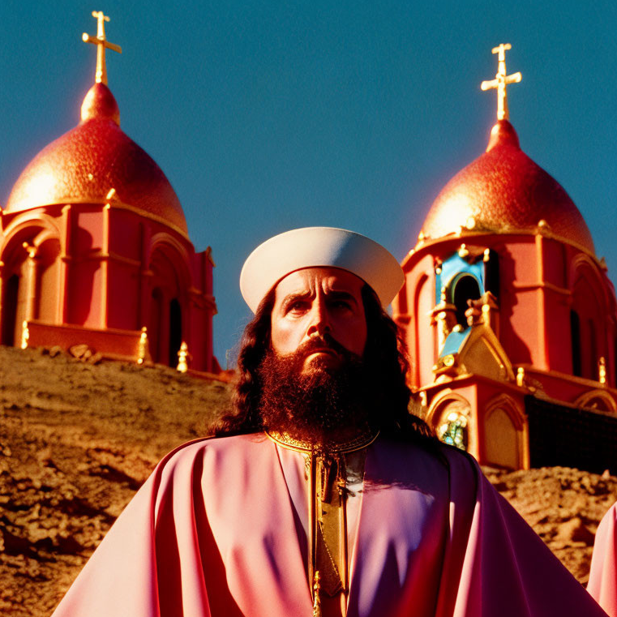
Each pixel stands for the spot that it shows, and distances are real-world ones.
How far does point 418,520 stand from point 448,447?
1.43 ft

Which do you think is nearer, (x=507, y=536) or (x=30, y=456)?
(x=507, y=536)

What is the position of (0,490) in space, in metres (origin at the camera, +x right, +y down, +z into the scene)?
(-3.61, 2.13, 15.95)

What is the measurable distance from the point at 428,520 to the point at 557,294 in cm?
2112

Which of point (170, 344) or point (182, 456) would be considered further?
point (170, 344)

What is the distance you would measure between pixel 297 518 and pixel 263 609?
0.33m

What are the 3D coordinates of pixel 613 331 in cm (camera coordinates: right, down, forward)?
(585, 44, 2612)

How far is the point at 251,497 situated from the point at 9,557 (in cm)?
1065

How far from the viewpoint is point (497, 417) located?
18.8 m

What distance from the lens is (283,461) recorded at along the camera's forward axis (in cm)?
437

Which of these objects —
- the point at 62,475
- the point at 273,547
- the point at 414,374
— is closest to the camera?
the point at 273,547

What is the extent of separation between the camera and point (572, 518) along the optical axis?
16.5 metres

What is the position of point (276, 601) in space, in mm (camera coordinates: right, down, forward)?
(-92, 854, 3972)

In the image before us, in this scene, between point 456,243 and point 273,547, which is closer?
point 273,547

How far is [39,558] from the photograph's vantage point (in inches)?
565

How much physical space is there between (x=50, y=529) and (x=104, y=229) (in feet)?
35.7

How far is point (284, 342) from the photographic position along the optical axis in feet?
14.9

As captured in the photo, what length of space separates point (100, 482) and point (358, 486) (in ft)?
42.1

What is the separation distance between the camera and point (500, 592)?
404cm

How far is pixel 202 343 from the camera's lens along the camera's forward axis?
2628 centimetres

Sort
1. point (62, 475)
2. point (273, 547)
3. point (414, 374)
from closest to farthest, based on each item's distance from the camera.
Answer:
point (273, 547)
point (62, 475)
point (414, 374)

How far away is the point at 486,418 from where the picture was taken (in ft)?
61.0

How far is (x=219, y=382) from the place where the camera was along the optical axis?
78.4ft
